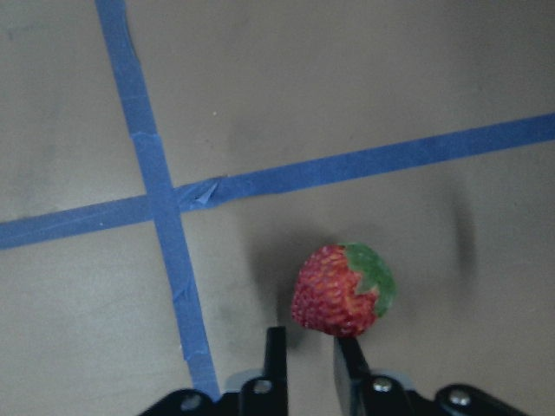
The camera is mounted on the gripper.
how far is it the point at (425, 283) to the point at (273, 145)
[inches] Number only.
3.2
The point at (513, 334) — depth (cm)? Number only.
16.8
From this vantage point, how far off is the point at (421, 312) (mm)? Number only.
165
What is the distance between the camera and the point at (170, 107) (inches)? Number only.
5.8
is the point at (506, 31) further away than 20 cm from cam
No
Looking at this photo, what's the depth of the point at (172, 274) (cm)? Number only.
15.8
